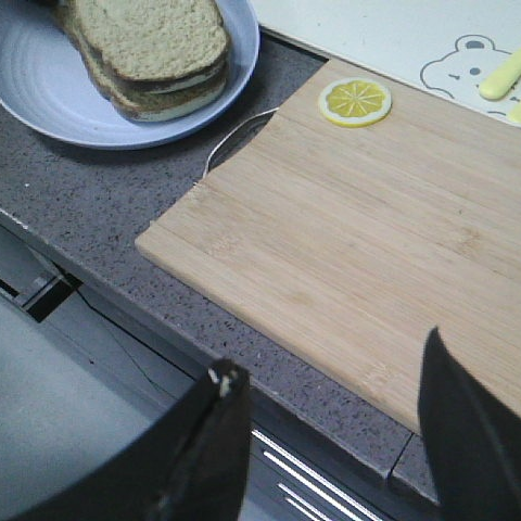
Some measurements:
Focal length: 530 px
Looking at this photo directly, which side of the picture is the bread near (139,105) on, right or left? left
If the gripper is at the image centre, which way, right or left, must it move in the image to reach the bread near (139,105)? left
Suppose a robot drags the sandwich near (153,53) a little to the left. Relative to the image, is that toward the centre or away from the centre? away from the centre
